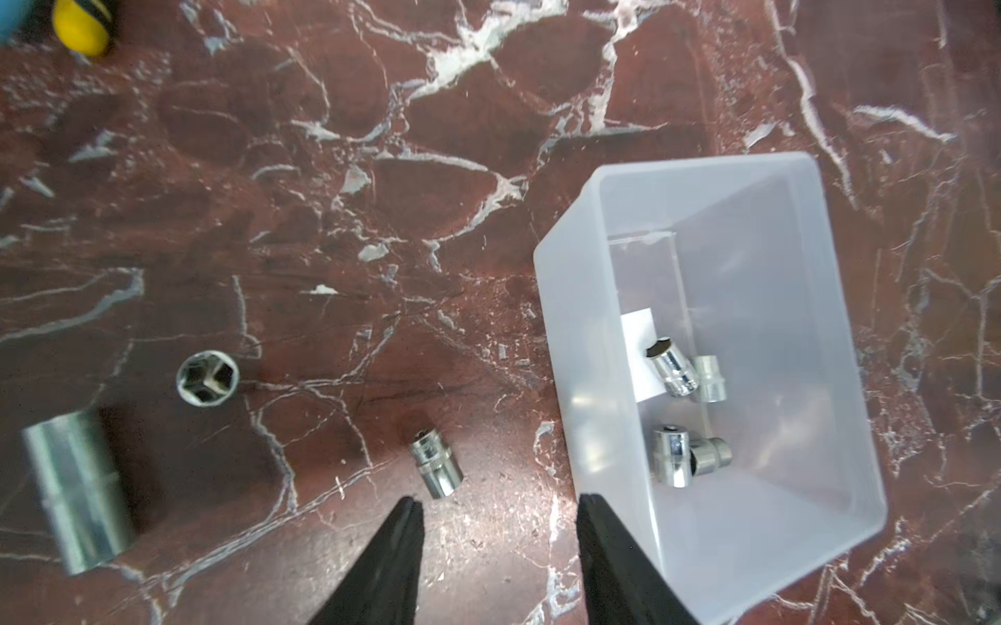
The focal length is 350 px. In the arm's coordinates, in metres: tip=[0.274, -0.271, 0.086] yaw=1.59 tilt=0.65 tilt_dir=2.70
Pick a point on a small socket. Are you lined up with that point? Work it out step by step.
Small socket: pixel (436, 469)
Going straight down, the gripper lands at: (449, 443)
Error right in the picture ≈ -0.006 m
Error up in the picture ≈ -0.011 m
Picture right, in the arm's axes = (cos(yaw), sin(yaw)) = (cos(1.59), sin(1.59)) = (-0.019, 1.000)
Picture up, in the arm's axes = (-sin(yaw), cos(yaw)) = (-1.000, -0.019)
Move = error right × picture right + error up × picture up = -0.006 × (-0.019, 1.000) + (-0.011) × (-1.000, -0.019) = (0.011, -0.006) m
New position = tip + move = (0.274, -0.271) + (0.011, -0.006) = (0.285, -0.277) m
Distance to move = √(0.011² + (-0.006)²) = 0.013 m
Lined up (within 0.02 m)? 0.013 < 0.02, so yes
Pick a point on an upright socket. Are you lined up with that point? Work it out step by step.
Upright socket: pixel (208, 377)
Going straight down, the gripper lands at: (449, 443)
Error right in the picture ≈ -0.088 m
Error up in the picture ≈ 0.032 m
Picture right, in the arm's axes = (cos(yaw), sin(yaw)) = (cos(1.59), sin(1.59)) = (-0.019, 1.000)
Picture up, in the arm's axes = (-sin(yaw), cos(yaw)) = (-1.000, -0.019)
Move = error right × picture right + error up × picture up = -0.088 × (-0.019, 1.000) + 0.032 × (-1.000, -0.019) = (-0.030, -0.089) m
New position = tip + move = (0.274, -0.271) + (-0.030, -0.089) = (0.244, -0.360) m
Distance to move = √((-0.030)² + (-0.089)²) = 0.094 m
Lined up (within 0.02 m)? 0.094 ≥ 0.02, so no
